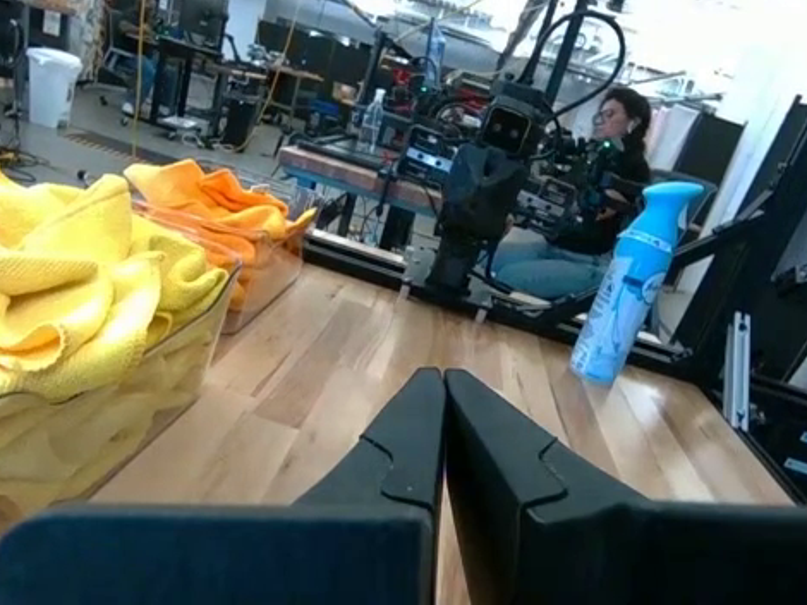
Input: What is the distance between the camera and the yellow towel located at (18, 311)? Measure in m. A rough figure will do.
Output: 0.26 m from the camera.
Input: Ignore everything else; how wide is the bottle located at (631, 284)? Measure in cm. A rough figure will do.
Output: Something like 6 cm.
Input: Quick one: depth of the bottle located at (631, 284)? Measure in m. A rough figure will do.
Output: 0.62 m, roughly.
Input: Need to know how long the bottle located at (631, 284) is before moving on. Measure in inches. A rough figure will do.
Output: Somewhere around 9 in.
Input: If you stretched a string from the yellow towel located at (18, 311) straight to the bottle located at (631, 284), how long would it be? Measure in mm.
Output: They're about 567 mm apart.
